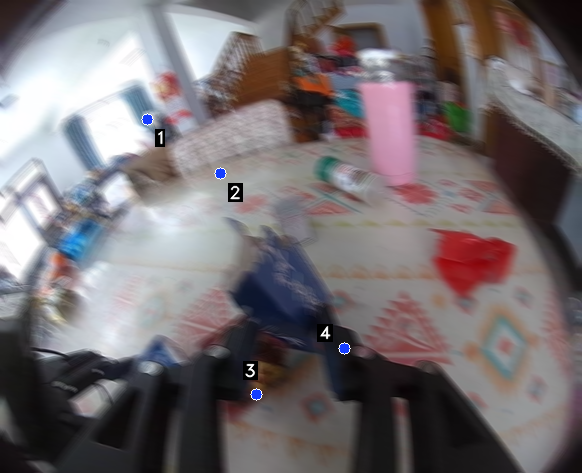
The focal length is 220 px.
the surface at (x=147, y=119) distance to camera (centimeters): 501.7
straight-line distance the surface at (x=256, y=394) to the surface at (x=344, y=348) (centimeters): 10.5
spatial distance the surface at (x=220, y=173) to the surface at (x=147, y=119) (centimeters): 724.0
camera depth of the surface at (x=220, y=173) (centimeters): 51.7
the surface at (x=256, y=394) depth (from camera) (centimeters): 14.4
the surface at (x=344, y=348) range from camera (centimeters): 8.1
